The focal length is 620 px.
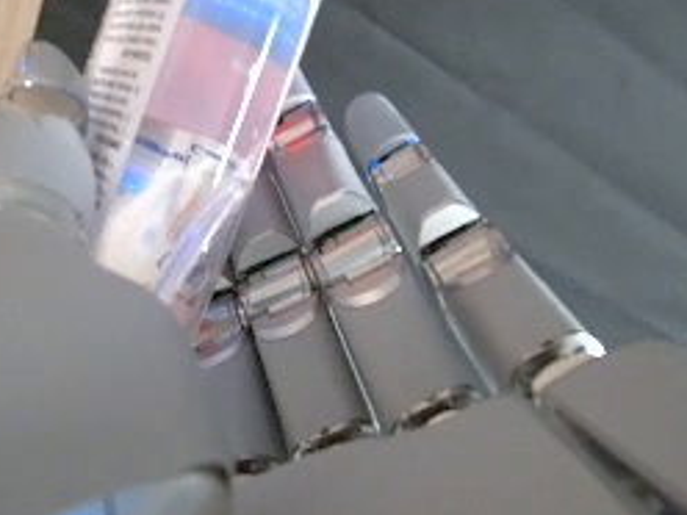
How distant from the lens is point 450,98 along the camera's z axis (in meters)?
0.545

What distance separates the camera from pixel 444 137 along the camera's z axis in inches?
22.20

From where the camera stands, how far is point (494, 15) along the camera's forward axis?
1.669 ft

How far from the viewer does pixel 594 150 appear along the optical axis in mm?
562

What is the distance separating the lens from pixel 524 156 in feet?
1.866

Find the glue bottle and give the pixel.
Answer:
[209,31]

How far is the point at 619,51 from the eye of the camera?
519 mm
